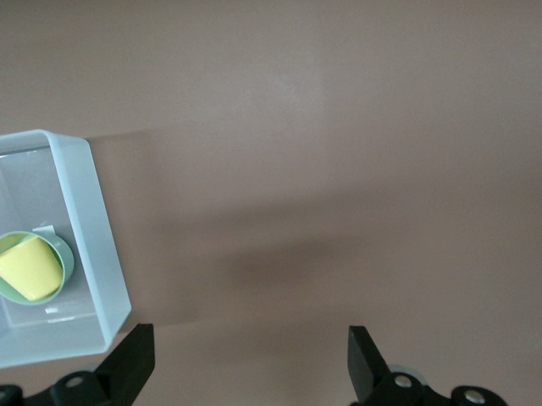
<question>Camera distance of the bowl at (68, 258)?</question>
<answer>529 mm.</answer>
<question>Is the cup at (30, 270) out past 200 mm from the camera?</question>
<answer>Yes.</answer>
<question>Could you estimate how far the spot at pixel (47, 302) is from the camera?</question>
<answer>568 mm.</answer>
